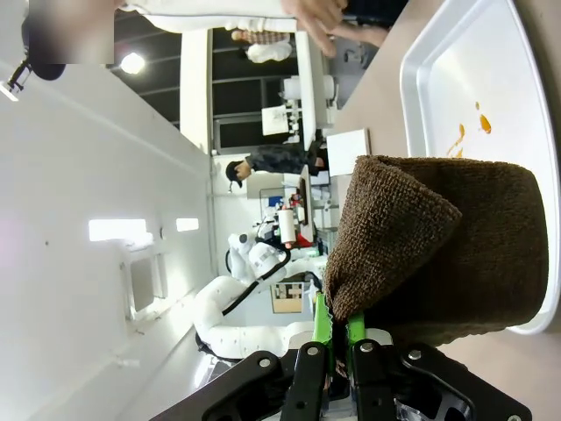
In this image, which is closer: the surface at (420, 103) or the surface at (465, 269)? The closer one is the surface at (465, 269).
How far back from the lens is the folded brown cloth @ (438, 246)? About 11.2 centimeters.
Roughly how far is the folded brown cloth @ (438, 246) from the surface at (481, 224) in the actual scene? Roughly 2.4 centimeters.
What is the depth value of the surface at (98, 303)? Its depth is about 230.9 centimeters.
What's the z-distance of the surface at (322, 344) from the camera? 10.3 centimeters, roughly.
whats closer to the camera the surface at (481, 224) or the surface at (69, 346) The surface at (481, 224) is closer.
